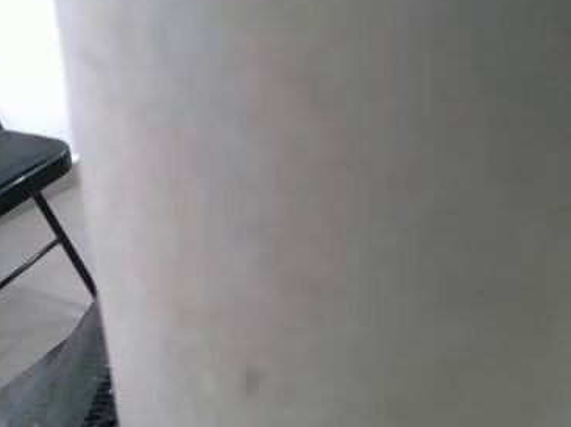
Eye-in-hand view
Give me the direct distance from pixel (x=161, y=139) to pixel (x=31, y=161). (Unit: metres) The distance from pixel (x=161, y=139) to pixel (x=31, y=161) is 0.998 metres.
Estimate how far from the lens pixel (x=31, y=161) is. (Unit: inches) Along the camera's viewing axis, pixel (x=31, y=161) is 38.0 inches out.
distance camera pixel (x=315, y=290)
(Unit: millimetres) Pixel (x=315, y=290) sits 51 millimetres from the camera.
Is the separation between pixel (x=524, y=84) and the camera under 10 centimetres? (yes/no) yes
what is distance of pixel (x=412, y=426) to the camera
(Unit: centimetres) In camera coordinates, pixel (x=412, y=426) has a depth of 5.7 centimetres.
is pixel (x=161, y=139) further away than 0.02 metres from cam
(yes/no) yes
